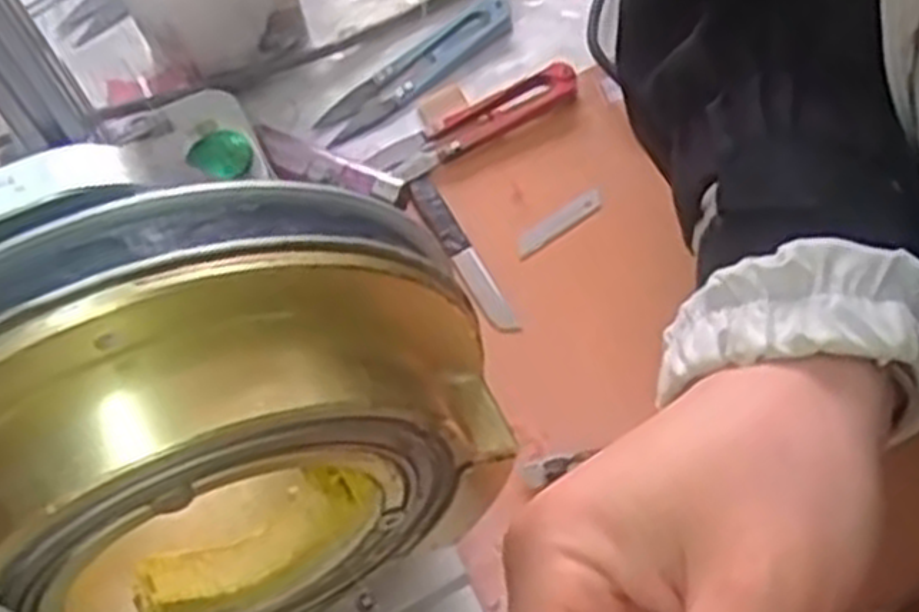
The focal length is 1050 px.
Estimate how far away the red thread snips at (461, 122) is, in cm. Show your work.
Edge pixels: (386, 170), (575, 73)
Physical size ≈ 8.9 cm
Apparent size = √((575 − 386)² + (170 − 73)²) = 212 px
Depth = focal length × physical size ÷ apparent size = 1050 × 8.9 ÷ 212 = 44.1 cm
